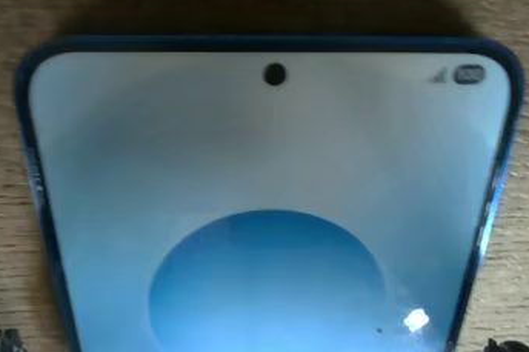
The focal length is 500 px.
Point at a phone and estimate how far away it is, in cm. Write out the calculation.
Pixel: (266, 169)
Opposite edges: (46, 249), (483, 249)
Span in the image = 483 - 46 = 437 px
Real span: about 7.6 cm
Distance from the camera = focal length * real span / span in the image = 500 * 7.6 / 437 = 8.7 cm
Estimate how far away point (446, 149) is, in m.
0.078
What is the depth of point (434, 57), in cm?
7.1
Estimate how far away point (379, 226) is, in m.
0.085
